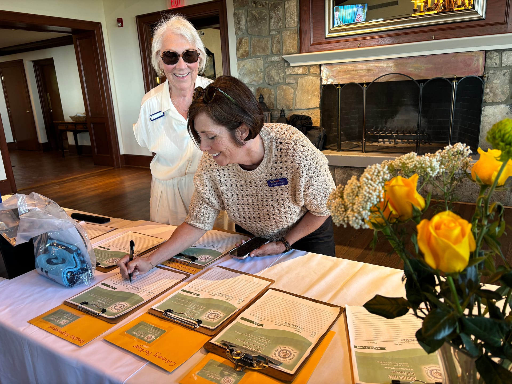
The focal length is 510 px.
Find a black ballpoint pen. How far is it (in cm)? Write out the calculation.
Location: (131, 256)
Edges: (130, 282), (132, 240)
Apparent size = sqrt((132 - 130)^2 + (282 - 240)^2) = 42 px
True size: about 12.9 cm
Distance = focal length * true size / apparent size = 510 * 12.9 / 42 = 156.6 cm
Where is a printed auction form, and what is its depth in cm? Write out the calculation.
Location: (280, 328)
Edges: (212, 340), (332, 321)
Apparent size = sqrt((332 - 212)^2 + (340 - 321)^2) = 121 px
True size: about 29.1 cm
Distance = focal length * true size / apparent size = 510 * 29.1 / 121 = 122.7 cm
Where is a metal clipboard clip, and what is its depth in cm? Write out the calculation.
Location: (247, 357)
Edges: (220, 343), (278, 365)
Apparent size = sqrt((278 - 220)^2 + (365 - 343)^2) = 62 px
True size: about 13.5 cm
Distance = focal length * true size / apparent size = 510 * 13.5 / 62 = 111.0 cm
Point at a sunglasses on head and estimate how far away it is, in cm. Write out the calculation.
Location: (209, 94)
Edges: (193, 92), (236, 102)
Apparent size = sqrt((236 - 193)^2 + (102 - 92)^2) = 44 px
True size: about 12.9 cm
Distance = focal length * true size / apparent size = 510 * 12.9 / 44 = 149.5 cm
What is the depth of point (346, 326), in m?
1.215
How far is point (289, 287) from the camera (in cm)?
139.7
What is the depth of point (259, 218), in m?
1.750
